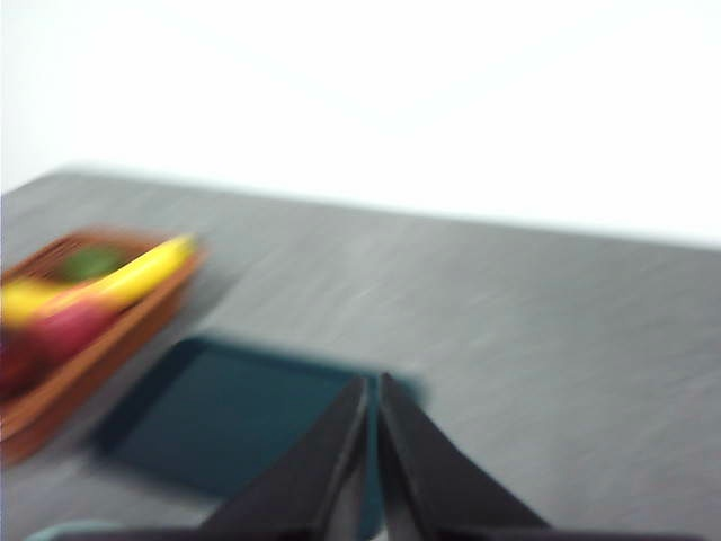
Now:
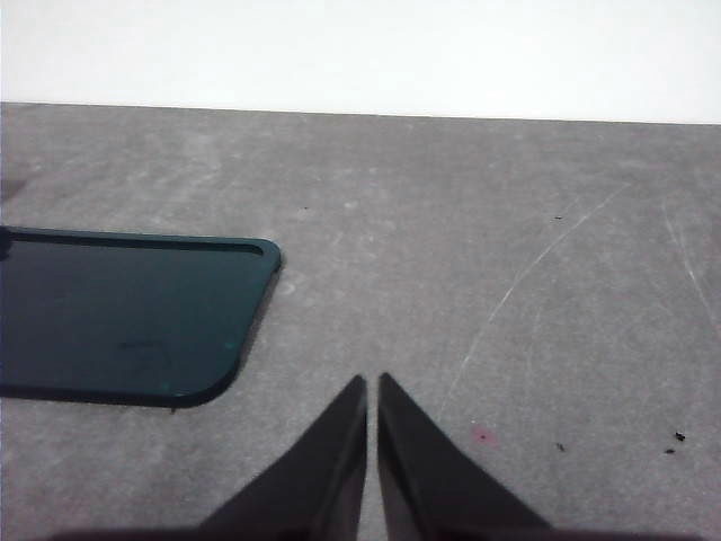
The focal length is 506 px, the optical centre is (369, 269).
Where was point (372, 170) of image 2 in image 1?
[505, 298]
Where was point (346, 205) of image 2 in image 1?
[478, 341]
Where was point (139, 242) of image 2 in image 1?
[314, 366]
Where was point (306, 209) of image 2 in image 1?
[445, 341]
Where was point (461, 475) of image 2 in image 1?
on the gripper
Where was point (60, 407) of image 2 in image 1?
hidden
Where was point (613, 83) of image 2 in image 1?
out of view
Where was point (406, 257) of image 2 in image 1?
[530, 413]
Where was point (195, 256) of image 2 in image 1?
hidden
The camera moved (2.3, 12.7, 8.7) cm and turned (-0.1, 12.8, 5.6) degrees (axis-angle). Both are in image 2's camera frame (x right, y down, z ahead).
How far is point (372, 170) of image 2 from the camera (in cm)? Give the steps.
Match in image 1: (505, 298)
Lens distortion: small
Corrected for the turn = (505, 298) rotated by (0.1, -12.8, -5.6) degrees = (391, 289)
Disparity in y = 289 - 170 = 119 px
Pixels from centre = 289 - 269 = 20 px
Depth = (focal length * move down - pixels from centre * move ahead) / disparity = (506 * 12.7 - 20 * 8.7) / 119 = (6426.2 - 174) / 119 = 6252.2 / 119 = 52.5 cm
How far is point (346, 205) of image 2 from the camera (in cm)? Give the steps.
Match in image 1: (478, 341)
Lens distortion: small
Corrected for the turn = (478, 341) rotated by (0.1, -12.8, -5.6) degrees = (370, 333)
Disparity in y = 333 - 205 = 128 px
Pixels from centre = 333 - 269 = 64 px
Depth = (focal length * move down - pixels from centre * move ahead) / disparity = (506 * 12.7 - 64 * 8.7) / 128 = (6426.2 - 556.8) / 128 = 5869.4 / 128 = 45.9 cm
